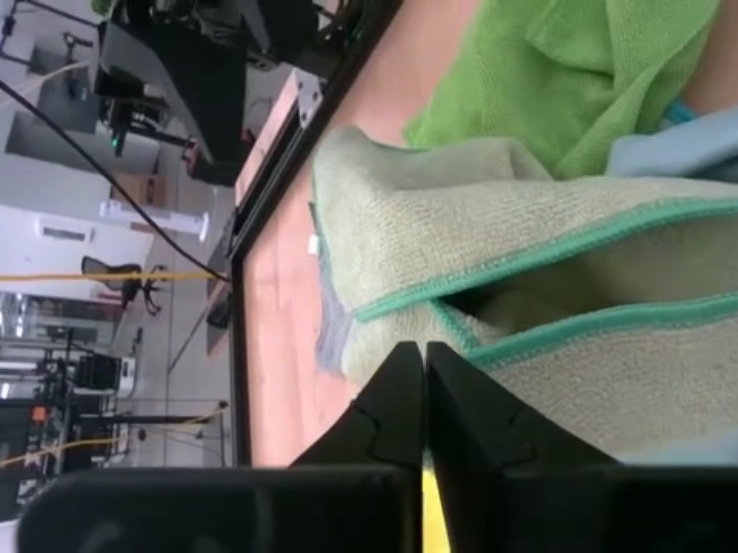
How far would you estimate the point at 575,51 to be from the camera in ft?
0.833

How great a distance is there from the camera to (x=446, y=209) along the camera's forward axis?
0.132 meters

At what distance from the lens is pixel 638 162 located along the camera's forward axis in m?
0.178

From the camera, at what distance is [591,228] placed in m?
0.120

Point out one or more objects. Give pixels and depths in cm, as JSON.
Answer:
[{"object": "pale green towel", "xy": [620, 292], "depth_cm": 13.8}]

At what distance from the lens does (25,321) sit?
451.6cm

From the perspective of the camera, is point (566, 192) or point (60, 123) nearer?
point (566, 192)

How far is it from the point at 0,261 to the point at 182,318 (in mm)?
1808

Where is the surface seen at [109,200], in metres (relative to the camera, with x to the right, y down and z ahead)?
(-2.426, -0.713, 4.688)

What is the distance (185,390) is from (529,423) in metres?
4.508

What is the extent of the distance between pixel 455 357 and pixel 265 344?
57.2 cm

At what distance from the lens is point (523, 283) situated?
136mm

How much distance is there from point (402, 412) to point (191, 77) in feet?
0.630

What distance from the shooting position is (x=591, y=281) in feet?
0.457

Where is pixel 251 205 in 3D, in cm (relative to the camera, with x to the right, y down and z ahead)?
(-17.4, -10.6, 74.4)

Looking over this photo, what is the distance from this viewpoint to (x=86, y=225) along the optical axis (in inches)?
191.06

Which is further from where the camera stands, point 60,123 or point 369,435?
point 60,123

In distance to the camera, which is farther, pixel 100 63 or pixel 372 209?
pixel 100 63
